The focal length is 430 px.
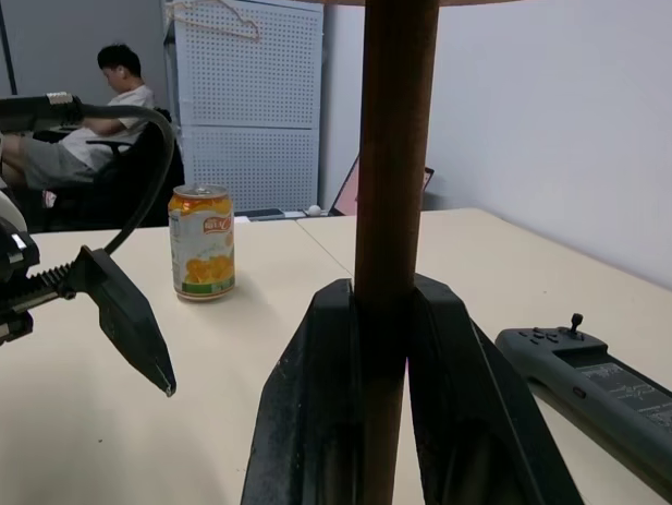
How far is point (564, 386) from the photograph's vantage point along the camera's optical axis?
31.2 cm

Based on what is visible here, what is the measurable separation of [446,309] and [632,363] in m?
0.418

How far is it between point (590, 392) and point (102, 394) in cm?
34.3

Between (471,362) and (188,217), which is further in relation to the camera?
(188,217)

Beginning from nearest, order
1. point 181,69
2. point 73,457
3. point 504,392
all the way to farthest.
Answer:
point 504,392, point 73,457, point 181,69

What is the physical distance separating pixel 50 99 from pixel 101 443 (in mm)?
206

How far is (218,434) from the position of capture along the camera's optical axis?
27.6 cm

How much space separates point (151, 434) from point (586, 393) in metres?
0.294

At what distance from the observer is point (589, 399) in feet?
0.971

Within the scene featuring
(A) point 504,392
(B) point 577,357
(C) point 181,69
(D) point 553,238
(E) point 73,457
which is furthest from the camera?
(C) point 181,69

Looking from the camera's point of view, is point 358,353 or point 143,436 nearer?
point 358,353

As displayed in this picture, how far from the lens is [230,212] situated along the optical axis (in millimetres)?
435

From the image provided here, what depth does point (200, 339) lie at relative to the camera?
380mm

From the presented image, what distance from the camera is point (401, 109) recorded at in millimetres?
74

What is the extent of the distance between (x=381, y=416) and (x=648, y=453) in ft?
0.867

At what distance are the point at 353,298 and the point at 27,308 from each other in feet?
0.568

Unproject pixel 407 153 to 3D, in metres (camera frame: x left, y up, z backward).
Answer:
(-0.013, 0.017, -0.076)

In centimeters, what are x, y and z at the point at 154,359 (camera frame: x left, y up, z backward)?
(6.7, -4.0, -15.8)

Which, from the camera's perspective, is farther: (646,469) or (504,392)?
(646,469)

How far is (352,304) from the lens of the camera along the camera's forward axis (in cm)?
8.0

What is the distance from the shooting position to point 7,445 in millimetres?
255

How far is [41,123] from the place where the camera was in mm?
164

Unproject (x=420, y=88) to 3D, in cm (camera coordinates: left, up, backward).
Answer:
(-1.5, 2.8, -7.4)
